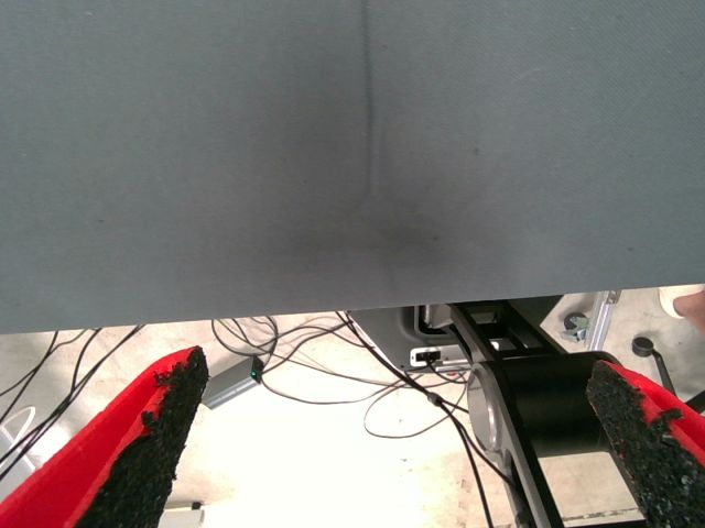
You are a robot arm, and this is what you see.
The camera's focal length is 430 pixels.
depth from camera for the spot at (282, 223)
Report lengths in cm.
20.5 cm from the camera.
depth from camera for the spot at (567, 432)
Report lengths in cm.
47.8 cm from the camera.
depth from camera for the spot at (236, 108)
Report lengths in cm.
17.6 cm from the camera.
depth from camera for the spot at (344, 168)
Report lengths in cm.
19.3 cm from the camera.
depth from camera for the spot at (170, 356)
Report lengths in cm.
8.7 cm from the camera.
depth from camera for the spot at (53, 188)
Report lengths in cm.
18.9 cm from the camera.
